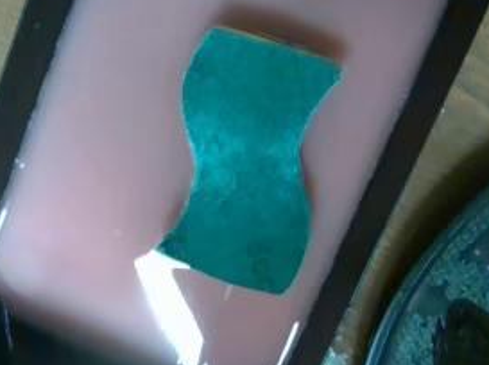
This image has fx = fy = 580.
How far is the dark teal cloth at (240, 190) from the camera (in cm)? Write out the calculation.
Physical size ≈ 11.4 cm
Endpoints: (224, 280), (268, 41)
Size in the image = √((268 − 224)² + (280 − 41)²) = 243 px
Depth = focal length × physical size / size in the image = 580 × 11.4 / 243 = 27.2 cm
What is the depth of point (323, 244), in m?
0.297
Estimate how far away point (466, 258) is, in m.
0.292
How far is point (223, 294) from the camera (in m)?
0.307
